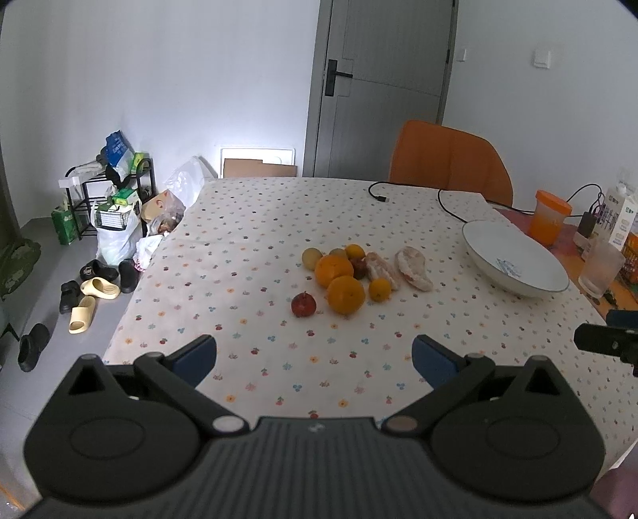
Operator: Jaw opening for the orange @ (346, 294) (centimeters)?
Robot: 3.8cm or so.
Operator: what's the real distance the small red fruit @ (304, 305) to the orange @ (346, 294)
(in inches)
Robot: About 1.7in.
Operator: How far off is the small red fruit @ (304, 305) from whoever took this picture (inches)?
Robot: 11.5in.
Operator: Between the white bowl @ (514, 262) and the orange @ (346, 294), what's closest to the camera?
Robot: The orange is closer.
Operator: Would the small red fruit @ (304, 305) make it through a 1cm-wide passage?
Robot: No.
